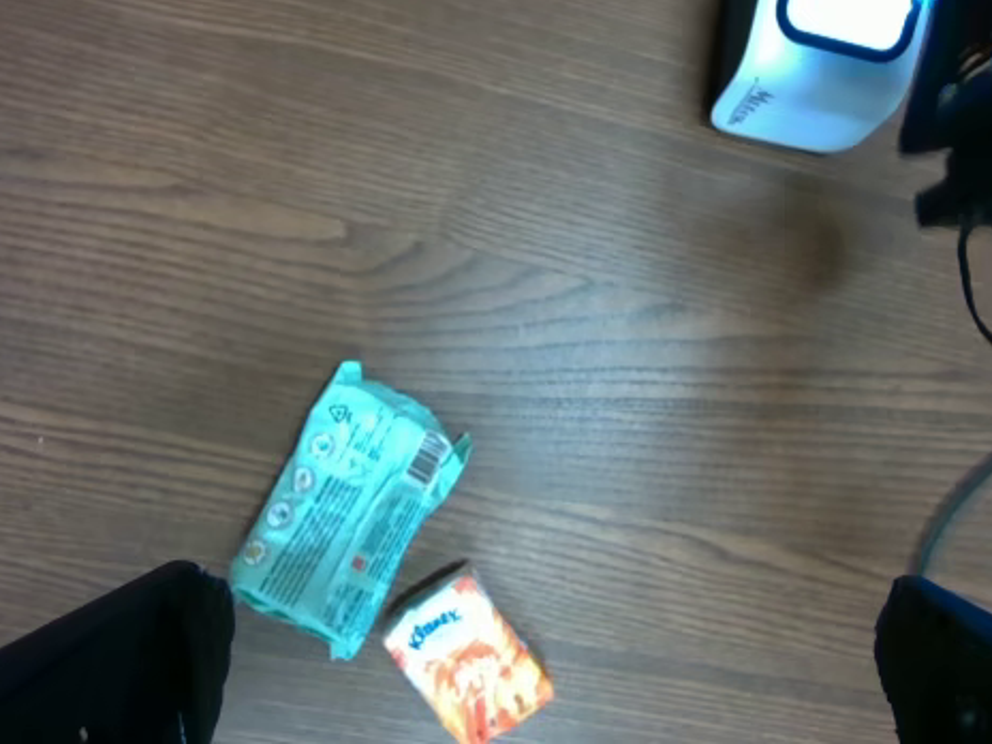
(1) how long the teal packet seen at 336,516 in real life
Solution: I'd put the teal packet seen at 336,516 at 11.6 centimeters.
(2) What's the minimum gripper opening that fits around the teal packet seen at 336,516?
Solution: I'd put it at 6.8 centimeters.
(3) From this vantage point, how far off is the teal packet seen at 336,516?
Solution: Depth: 32.6 centimeters.
